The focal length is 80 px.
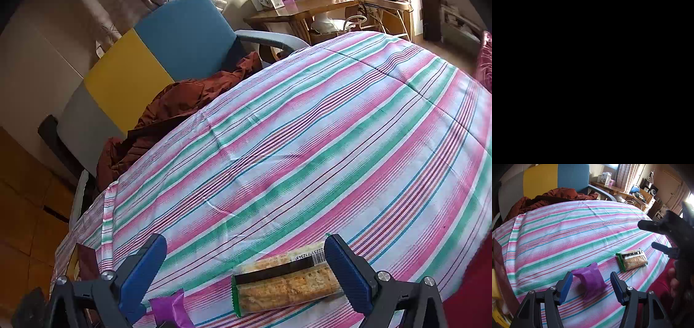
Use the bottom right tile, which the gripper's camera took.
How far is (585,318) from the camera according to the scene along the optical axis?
0.358 feet

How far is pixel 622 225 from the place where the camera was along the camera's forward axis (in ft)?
0.97

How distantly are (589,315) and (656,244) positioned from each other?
0.24 metres

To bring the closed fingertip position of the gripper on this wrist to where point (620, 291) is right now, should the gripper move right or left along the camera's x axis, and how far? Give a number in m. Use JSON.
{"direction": "right", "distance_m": 0.032}

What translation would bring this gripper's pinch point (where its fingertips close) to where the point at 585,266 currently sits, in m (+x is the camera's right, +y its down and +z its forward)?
(-0.012, -0.003, 0.042)

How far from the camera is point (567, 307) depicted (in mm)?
116

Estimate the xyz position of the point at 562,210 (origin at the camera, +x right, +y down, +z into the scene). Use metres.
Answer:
(-0.118, -0.173, 0.274)

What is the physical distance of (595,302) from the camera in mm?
132

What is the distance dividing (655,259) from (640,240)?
0.330ft

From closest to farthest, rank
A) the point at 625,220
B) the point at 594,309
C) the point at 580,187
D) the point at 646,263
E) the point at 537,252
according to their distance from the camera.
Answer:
the point at 594,309
the point at 537,252
the point at 646,263
the point at 625,220
the point at 580,187

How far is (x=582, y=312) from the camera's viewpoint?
0.380 feet

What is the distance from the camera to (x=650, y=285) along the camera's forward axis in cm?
17.0

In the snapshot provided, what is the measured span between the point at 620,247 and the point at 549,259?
19.8 centimetres

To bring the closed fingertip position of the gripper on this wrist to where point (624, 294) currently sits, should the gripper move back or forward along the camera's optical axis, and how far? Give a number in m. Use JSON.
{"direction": "back", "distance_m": 0.063}

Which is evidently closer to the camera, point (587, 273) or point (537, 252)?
point (587, 273)

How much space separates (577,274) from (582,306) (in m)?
0.07

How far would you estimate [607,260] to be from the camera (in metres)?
0.19

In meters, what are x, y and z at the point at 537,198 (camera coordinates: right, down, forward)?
(-0.332, -0.330, 0.309)

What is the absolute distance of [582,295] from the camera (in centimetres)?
13.5

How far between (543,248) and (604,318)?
21.6cm

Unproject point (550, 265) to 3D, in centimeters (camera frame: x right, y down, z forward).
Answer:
(-9.1, 2.8, 15.5)

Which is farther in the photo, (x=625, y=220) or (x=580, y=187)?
(x=580, y=187)

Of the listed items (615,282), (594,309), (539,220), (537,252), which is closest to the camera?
(615,282)

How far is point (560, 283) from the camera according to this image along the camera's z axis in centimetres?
8.5

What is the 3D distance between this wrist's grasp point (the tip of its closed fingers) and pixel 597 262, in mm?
56

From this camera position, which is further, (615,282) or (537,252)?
(537,252)

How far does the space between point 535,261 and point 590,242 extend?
0.506 feet
